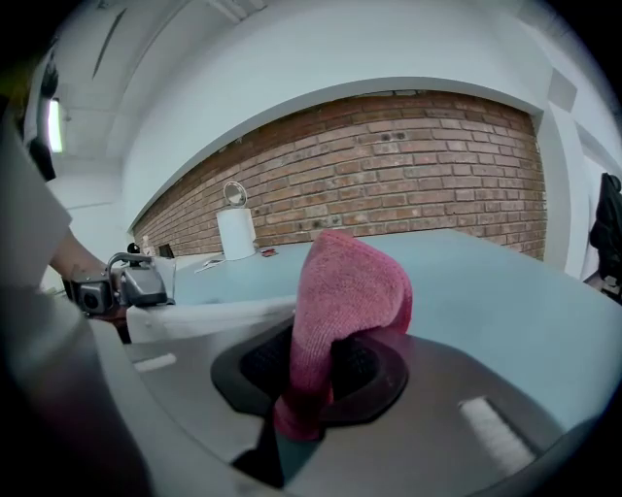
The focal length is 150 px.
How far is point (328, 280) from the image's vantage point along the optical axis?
9.5 centimetres

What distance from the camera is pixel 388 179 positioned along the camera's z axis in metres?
0.568

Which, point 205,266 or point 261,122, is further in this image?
point 261,122

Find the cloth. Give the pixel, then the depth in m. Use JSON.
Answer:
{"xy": [345, 311], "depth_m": 0.077}

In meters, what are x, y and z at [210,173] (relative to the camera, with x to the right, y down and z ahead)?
(-0.732, -0.504, 0.856)

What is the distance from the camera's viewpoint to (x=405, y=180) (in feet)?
1.788

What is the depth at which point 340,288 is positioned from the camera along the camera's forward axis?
0.089m

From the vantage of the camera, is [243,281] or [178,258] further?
[178,258]

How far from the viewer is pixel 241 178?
787 millimetres

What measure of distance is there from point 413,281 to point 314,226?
54.1 centimetres

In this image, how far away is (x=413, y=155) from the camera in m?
0.510

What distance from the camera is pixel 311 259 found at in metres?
0.109

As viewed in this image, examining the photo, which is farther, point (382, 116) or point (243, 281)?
point (382, 116)

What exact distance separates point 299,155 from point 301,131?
132 mm

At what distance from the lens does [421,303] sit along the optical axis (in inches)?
6.53

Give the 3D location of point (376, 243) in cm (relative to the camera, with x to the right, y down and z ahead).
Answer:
(22.8, -0.3, 50.6)

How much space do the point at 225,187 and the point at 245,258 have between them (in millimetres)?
362

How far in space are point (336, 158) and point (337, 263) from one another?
66.4 cm
